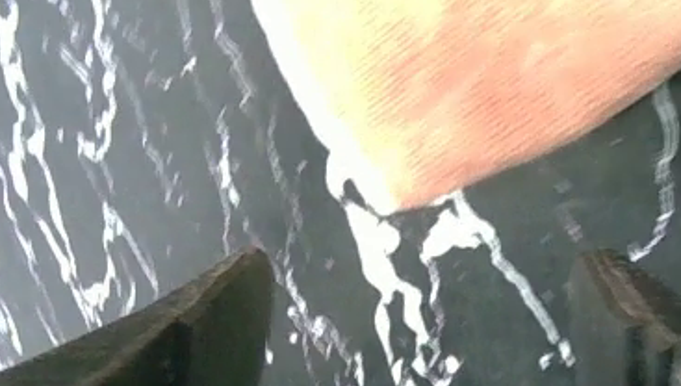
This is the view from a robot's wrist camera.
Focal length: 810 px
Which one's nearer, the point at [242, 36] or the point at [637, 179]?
The point at [637, 179]
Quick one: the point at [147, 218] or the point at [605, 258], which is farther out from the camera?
The point at [147, 218]
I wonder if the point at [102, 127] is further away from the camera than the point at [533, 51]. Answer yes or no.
Yes
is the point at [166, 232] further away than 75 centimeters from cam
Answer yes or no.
No
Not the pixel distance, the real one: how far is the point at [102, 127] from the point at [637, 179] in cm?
Roughly 21.9 centimeters
